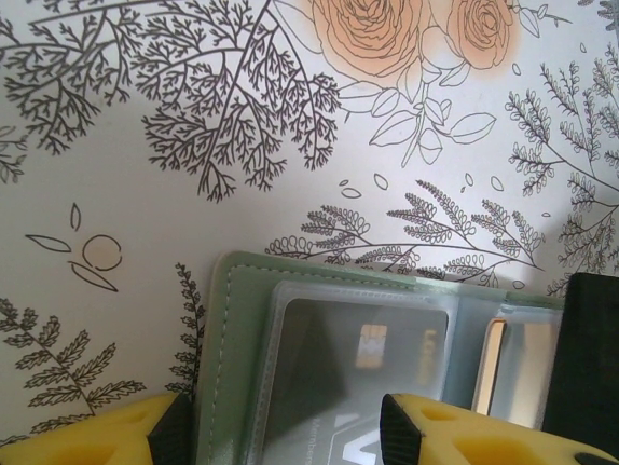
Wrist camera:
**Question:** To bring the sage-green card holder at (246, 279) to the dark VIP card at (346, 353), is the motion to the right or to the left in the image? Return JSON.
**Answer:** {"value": "right"}

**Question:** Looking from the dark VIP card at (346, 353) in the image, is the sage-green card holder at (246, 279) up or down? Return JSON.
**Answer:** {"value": "up"}

